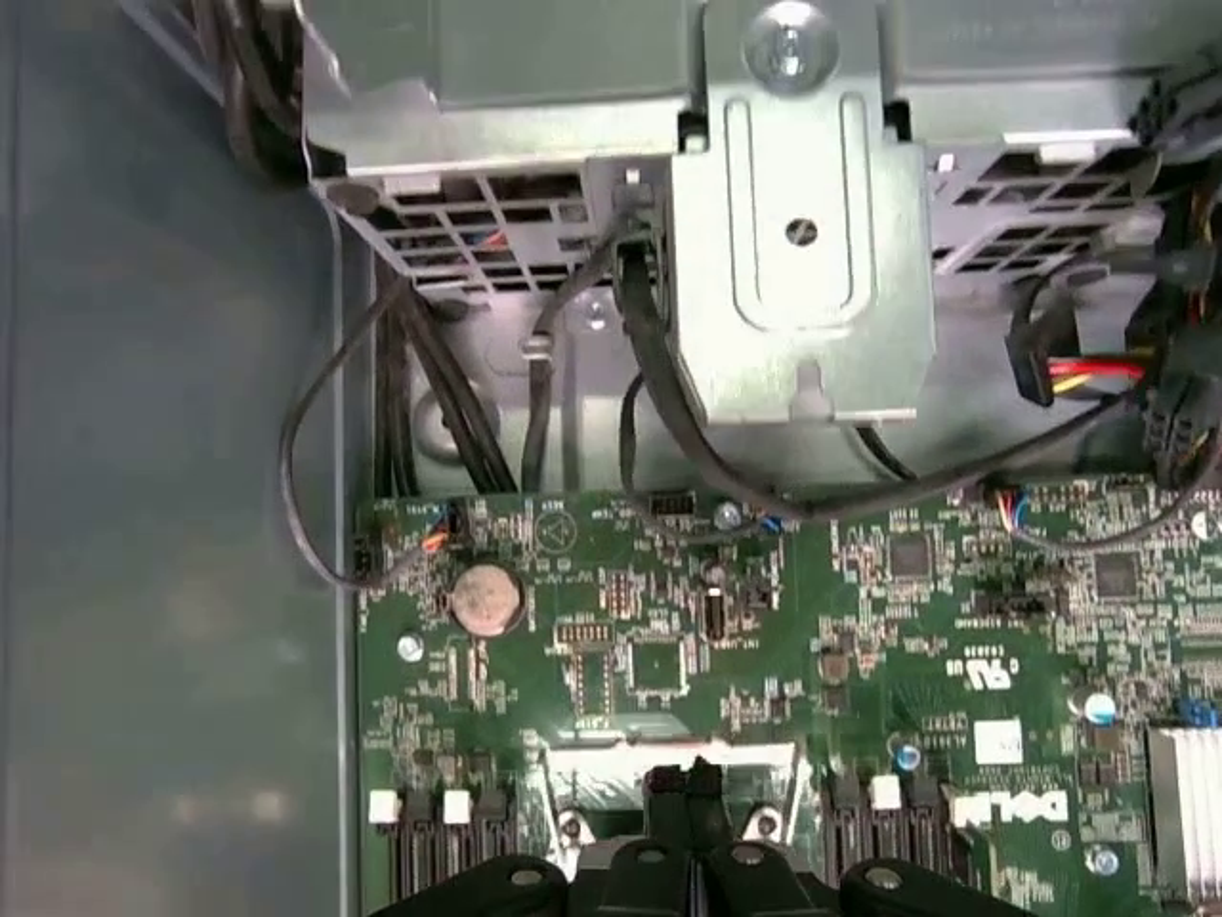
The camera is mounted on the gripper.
[INFO] the coin battery breadth: 2cm
[INFO] the silver drive cage distance from viewpoint: 14cm
[INFO] range to the coin battery: 22cm
